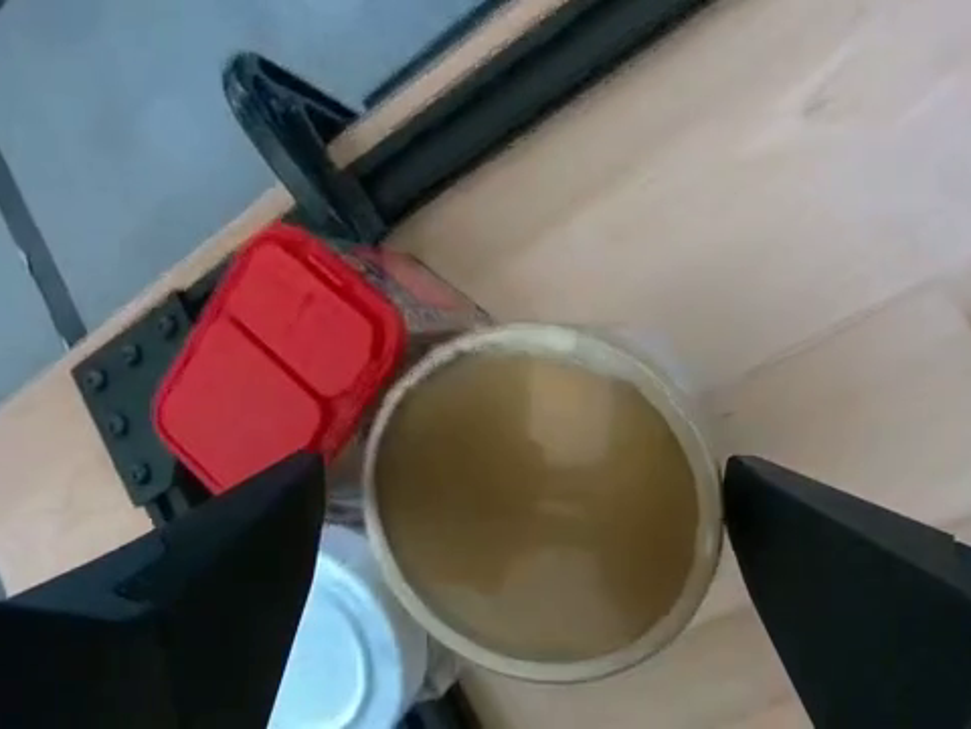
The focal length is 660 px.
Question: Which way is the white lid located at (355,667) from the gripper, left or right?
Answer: left

